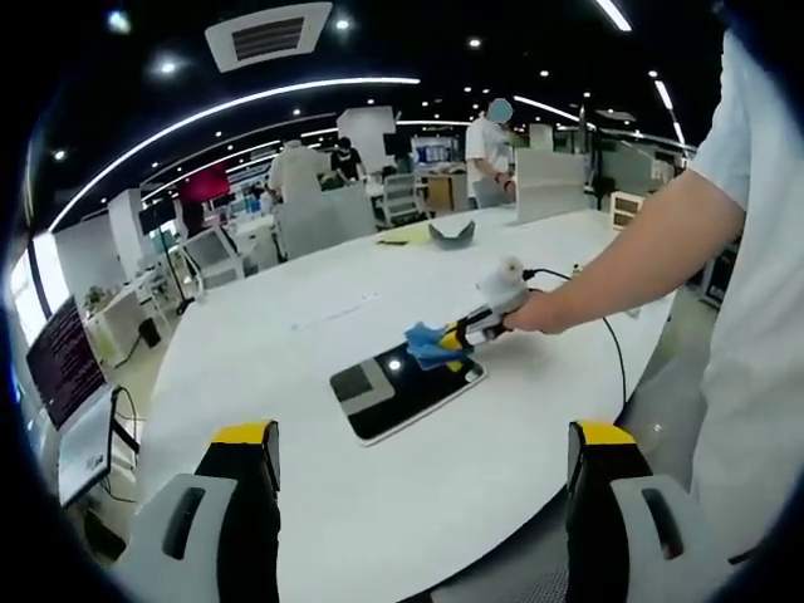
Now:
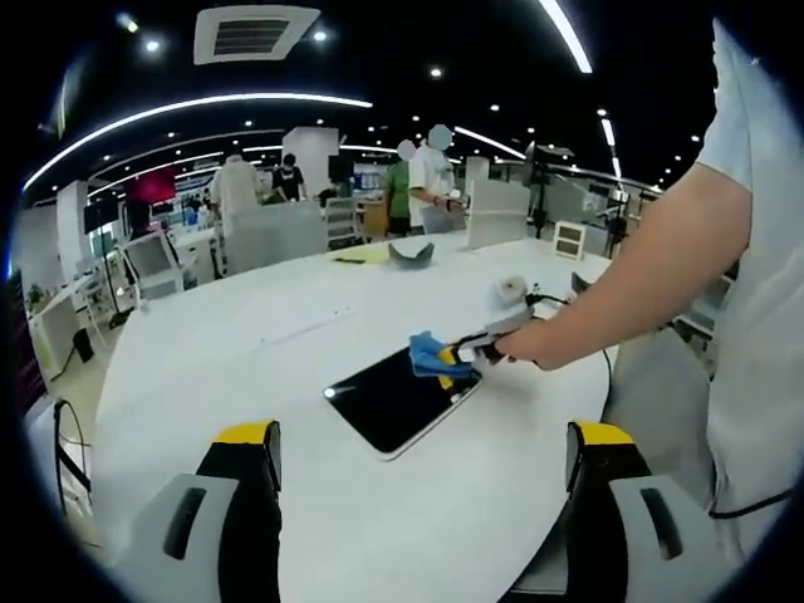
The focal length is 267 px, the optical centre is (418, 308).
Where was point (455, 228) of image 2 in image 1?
[508, 201]
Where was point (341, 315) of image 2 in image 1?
[368, 301]
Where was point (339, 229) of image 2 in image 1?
[401, 205]
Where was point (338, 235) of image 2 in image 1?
[400, 211]
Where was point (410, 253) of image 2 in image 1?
[451, 232]
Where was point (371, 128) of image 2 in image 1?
[424, 103]
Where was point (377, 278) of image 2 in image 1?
[414, 260]
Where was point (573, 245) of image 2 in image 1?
[629, 218]
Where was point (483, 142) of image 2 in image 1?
[542, 109]
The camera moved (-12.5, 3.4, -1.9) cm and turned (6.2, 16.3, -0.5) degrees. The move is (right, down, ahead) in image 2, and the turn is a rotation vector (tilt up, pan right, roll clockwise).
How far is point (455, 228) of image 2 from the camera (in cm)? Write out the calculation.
In image 1: (508, 201)
Lens distortion: too large to triangulate
Estimated depth: about 184.1 cm
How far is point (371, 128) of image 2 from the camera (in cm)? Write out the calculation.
In image 1: (424, 103)
Lens distortion: too large to triangulate
Estimated depth: about 515.1 cm
